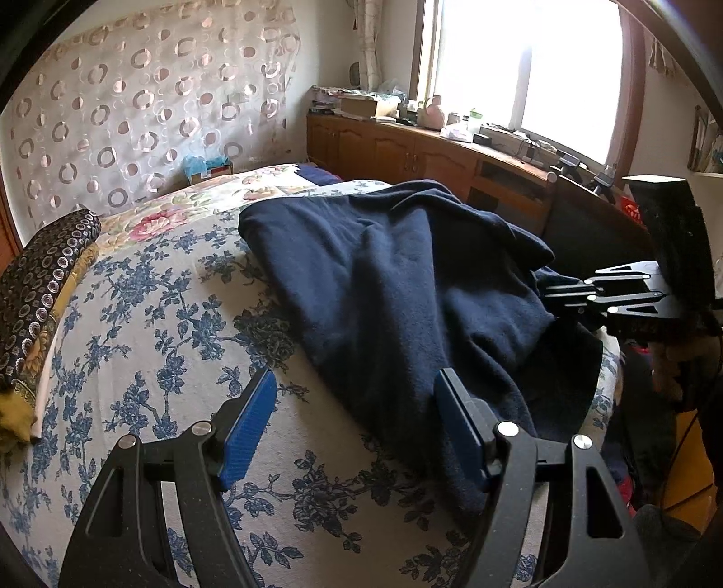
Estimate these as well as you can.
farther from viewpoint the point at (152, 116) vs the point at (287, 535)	the point at (152, 116)
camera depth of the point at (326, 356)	171 mm
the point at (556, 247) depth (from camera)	638 mm
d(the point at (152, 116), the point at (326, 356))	2008 mm
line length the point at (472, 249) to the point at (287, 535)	240 mm
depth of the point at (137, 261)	252 mm
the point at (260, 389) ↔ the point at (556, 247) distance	845 mm
